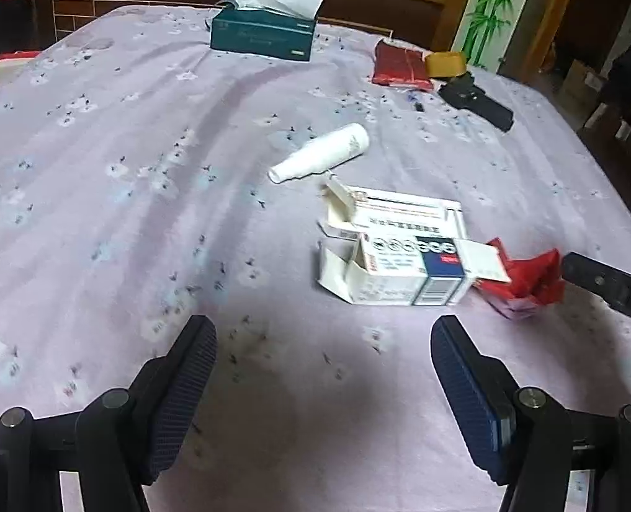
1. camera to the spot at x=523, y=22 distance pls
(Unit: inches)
approx. 30.4 in
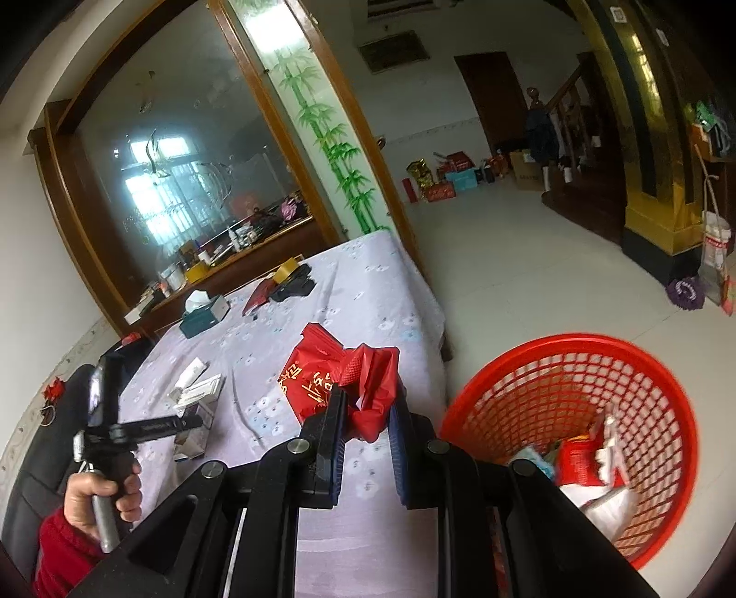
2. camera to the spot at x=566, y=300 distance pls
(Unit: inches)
approx. 49.2 in
